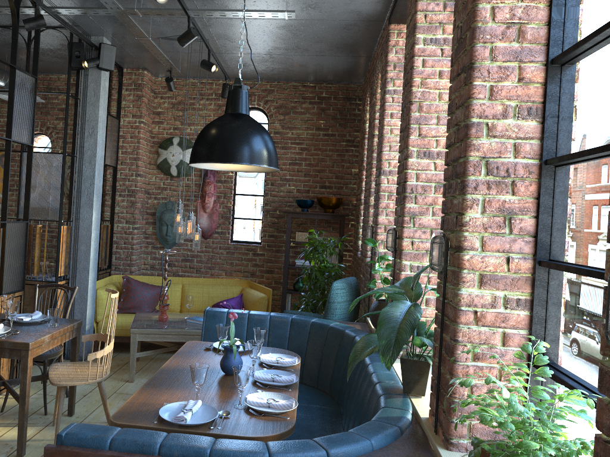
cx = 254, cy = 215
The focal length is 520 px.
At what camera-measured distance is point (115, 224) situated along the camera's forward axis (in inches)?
257

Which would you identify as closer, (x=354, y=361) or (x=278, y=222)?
(x=354, y=361)

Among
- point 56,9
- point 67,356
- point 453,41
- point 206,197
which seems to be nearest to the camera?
point 453,41

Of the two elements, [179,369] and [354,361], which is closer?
[354,361]

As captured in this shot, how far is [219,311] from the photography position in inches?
164

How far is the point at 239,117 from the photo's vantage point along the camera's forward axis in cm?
290

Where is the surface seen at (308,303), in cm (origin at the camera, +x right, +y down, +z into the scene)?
(55, 91, 539)

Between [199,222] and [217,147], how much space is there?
13.1ft

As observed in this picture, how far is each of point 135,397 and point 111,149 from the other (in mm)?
4243

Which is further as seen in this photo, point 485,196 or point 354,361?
point 354,361

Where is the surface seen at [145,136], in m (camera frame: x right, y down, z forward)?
(-1.39, -0.99, 6.64)

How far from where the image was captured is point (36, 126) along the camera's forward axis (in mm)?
7019

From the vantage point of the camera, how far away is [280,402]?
8.42 feet

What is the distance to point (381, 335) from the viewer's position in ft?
7.24

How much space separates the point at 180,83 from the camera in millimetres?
6812

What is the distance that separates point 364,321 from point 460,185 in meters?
3.00

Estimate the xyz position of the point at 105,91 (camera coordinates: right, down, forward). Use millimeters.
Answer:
(-1563, -1292, 5481)

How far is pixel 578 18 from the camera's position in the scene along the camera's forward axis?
66.3 inches

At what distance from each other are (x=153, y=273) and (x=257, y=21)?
3.55 metres

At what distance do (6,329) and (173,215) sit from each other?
3.35 meters

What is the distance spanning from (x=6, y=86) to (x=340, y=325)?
486 cm

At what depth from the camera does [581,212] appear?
1587 mm

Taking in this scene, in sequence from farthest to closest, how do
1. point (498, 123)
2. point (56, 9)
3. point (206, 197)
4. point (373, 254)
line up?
1. point (206, 197)
2. point (56, 9)
3. point (373, 254)
4. point (498, 123)
